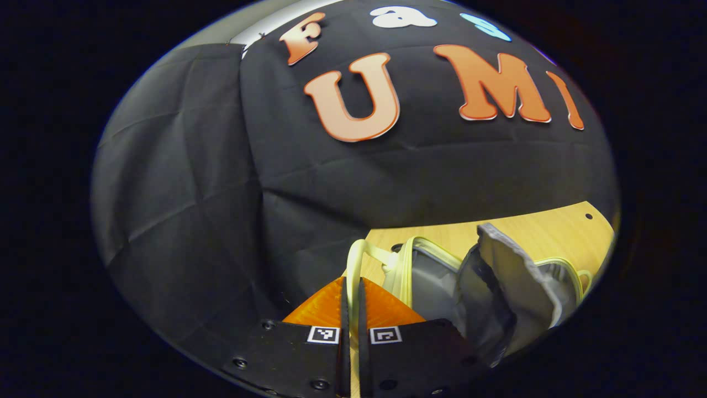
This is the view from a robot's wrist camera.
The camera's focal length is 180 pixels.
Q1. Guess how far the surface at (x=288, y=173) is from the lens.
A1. 73.8cm

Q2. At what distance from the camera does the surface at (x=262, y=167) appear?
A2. 77.4cm

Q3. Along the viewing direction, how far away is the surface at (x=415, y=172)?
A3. 58.9cm

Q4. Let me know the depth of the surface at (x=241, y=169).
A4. 63.9cm

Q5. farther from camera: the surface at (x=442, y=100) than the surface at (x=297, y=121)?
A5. No

